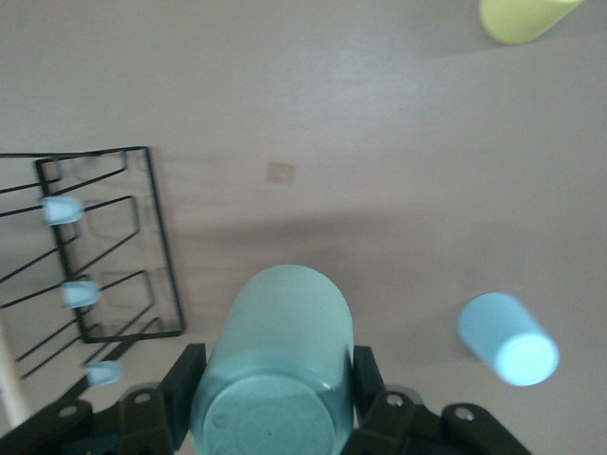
Query: camera to the pale green cup at 276,371 distance pls
Report lengths in millimetres.
Result: approximately 118 mm
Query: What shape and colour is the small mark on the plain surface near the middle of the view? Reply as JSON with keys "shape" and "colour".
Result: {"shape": "square", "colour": "pinkish brown"}
Query: How far is the surface at 165,76 from where the picture was taken in millimetres?
Result: approximately 390 mm
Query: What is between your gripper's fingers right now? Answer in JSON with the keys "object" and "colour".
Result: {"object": "cup", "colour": "pale teal"}
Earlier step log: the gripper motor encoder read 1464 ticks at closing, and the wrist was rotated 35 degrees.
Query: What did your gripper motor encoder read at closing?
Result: 1464 ticks
Query: The surface at 521,56 is how far from the camera in millimetres?
Result: approximately 368 mm
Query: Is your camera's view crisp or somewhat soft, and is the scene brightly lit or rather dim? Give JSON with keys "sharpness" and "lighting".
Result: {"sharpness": "somewhat soft", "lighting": "rather dim"}
Query: Say the depth of the surface at 192,197. Report lengths in millimetres.
Result: approximately 417 mm
